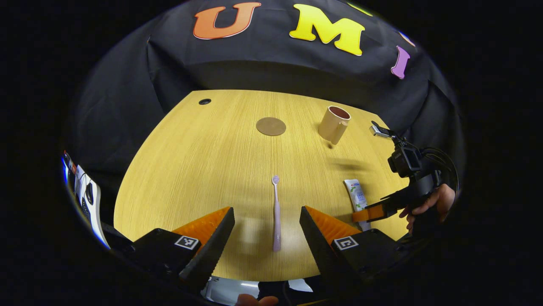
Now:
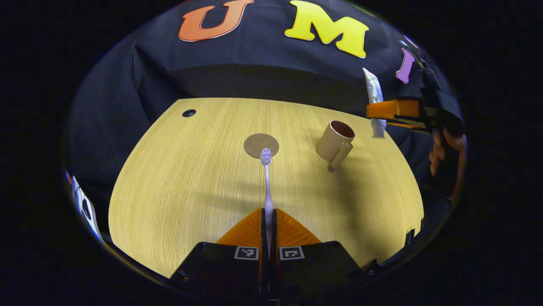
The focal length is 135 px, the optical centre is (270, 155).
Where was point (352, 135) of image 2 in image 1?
[348, 117]
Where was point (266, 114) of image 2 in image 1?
[274, 103]
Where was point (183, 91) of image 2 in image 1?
[197, 84]
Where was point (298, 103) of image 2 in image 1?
[302, 96]
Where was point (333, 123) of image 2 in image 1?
[331, 108]
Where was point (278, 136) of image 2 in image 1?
[285, 120]
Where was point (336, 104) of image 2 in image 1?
[335, 97]
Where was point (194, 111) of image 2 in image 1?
[209, 100]
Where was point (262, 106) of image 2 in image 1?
[270, 96]
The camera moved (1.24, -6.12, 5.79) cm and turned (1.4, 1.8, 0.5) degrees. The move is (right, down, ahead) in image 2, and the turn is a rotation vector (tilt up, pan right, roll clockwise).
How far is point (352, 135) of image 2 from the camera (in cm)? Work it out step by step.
Match in image 1: (348, 117)
Lens distortion: too large to triangulate
Depth by eye ≈ 29.7 cm
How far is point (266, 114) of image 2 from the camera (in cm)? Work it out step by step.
Match in image 1: (274, 103)
Lens distortion: too large to triangulate
Depth by eye ≈ 45.6 cm
